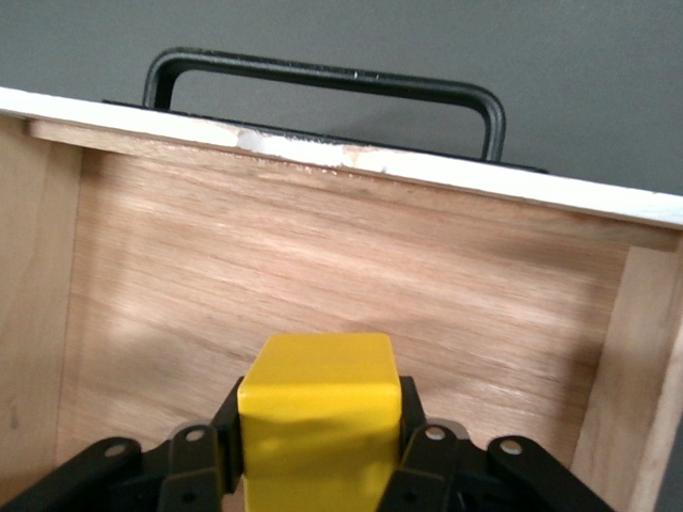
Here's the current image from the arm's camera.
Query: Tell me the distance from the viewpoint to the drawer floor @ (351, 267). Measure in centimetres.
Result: 22.1 centimetres.
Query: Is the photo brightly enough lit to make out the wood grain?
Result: Yes, the grain is clearly visible
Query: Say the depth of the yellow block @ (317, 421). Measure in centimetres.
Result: About 12.4 centimetres from the camera.
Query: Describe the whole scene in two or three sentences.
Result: A black gripper holds a yellow block over an open wooden drawer. The drawer has a white front edge with some chipped or worn patches and a black handle. The surface beyond it is plain grey.
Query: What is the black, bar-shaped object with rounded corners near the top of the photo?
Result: A drawer handle
